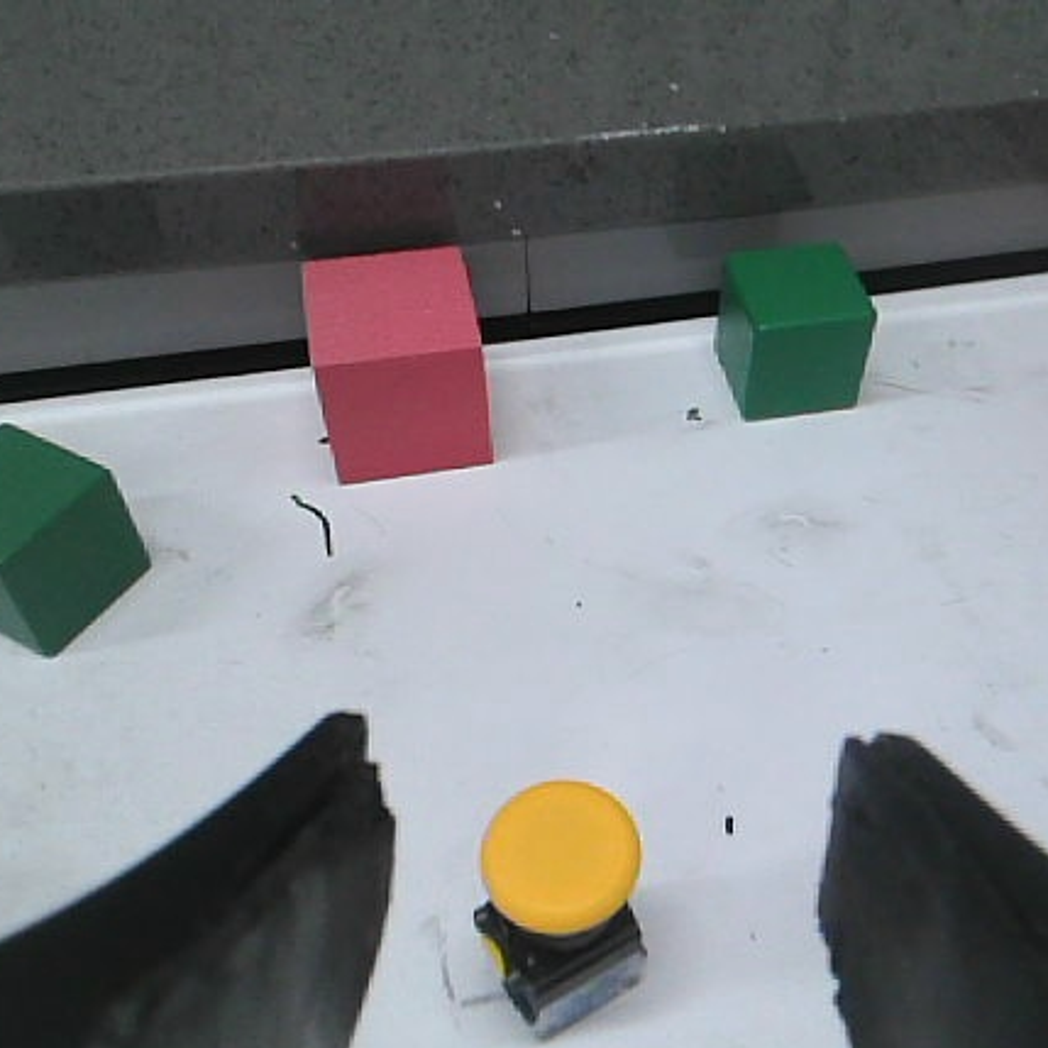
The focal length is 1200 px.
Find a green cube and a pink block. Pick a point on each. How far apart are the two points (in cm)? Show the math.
Green cube: at (23, 531), depth: about 37.3 cm
Pink block: at (392, 316), depth: about 42.7 cm
Gap across the image: about 12.8 cm
Depth gap = 42.7 - 37.3 = 5.4 cm
Straight-line distance = sqrt(gap across the image^2 + depth gap^2) = sqrt(12.8^2 + 5.4^2) = 13.9 cm
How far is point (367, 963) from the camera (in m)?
0.112
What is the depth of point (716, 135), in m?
0.453
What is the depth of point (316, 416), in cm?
47.9
